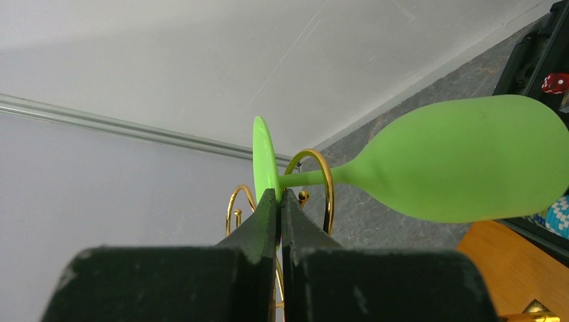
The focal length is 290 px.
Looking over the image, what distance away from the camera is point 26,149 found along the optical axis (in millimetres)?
622

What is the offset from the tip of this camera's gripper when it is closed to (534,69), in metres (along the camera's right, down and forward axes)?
(0.297, -0.125, 0.188)

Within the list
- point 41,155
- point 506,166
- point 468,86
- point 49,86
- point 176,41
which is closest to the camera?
point 506,166

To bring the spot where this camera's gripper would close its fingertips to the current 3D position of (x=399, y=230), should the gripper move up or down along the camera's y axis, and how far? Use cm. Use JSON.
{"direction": "down", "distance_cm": 10.3}

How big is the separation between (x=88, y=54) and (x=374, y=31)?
48.0 cm

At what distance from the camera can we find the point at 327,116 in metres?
0.675

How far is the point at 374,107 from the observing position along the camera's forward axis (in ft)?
2.029

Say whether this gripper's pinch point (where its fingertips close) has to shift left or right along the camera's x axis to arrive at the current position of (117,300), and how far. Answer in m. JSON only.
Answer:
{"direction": "left", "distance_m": 0.016}

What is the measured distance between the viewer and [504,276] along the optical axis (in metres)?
0.333

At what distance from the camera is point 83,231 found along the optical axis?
2.060 feet

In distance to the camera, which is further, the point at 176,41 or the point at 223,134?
the point at 223,134

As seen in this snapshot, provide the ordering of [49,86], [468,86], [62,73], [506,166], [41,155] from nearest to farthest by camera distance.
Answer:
1. [506,166]
2. [468,86]
3. [62,73]
4. [49,86]
5. [41,155]

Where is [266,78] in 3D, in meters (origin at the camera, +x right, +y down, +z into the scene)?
(-0.031, -0.159, 0.556)

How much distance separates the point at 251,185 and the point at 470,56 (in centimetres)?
60.4

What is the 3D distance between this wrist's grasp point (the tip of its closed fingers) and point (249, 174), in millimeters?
715

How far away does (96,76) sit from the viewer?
553mm

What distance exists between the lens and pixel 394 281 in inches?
1.27

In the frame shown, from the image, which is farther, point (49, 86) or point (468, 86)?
point (49, 86)

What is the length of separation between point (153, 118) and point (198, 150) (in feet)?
0.489

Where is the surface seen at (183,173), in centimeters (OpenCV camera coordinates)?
(-26.3, 3.0, 76.6)

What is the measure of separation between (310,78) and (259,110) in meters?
0.156

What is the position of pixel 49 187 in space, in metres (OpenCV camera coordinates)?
(-0.506, 0.055, 0.622)

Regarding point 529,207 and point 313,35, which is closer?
point 529,207

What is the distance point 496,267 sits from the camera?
0.342 meters

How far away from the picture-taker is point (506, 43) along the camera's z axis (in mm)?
398

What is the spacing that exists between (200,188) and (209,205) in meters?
0.051

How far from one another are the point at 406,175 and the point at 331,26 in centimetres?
36.7
